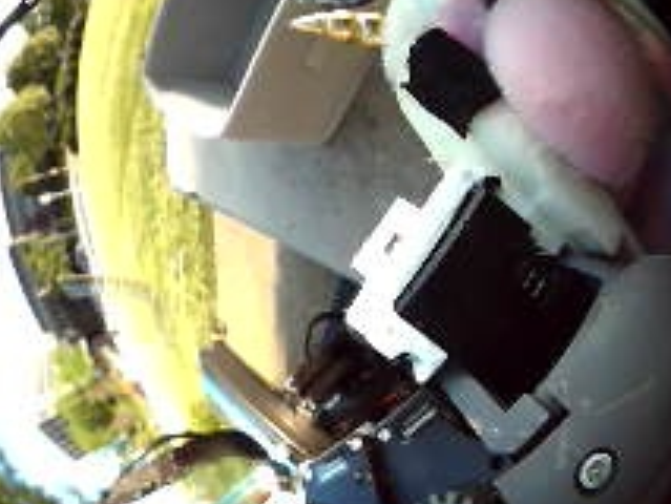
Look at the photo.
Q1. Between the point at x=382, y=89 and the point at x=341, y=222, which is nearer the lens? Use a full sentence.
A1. Out of the point at x=341, y=222 and the point at x=382, y=89, closest to the camera is the point at x=382, y=89.

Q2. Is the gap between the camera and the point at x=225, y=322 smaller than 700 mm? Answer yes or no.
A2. No.

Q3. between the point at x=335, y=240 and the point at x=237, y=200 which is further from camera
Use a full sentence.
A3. Out of the point at x=335, y=240 and the point at x=237, y=200, the one further from the camera is the point at x=237, y=200.

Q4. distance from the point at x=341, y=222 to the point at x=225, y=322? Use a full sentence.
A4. From the point at x=341, y=222 to the point at x=225, y=322 it is 1854 mm.

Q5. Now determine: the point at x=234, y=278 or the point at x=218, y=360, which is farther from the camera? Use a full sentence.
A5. As for the point at x=234, y=278 and the point at x=218, y=360, the farther away is the point at x=234, y=278.

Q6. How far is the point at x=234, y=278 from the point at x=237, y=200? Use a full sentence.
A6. Taking depth into account, the point at x=234, y=278 and the point at x=237, y=200 are 1223 mm apart.

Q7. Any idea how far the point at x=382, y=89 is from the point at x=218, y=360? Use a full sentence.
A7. The point at x=218, y=360 lies at a distance from the point at x=382, y=89 of about 441 mm.

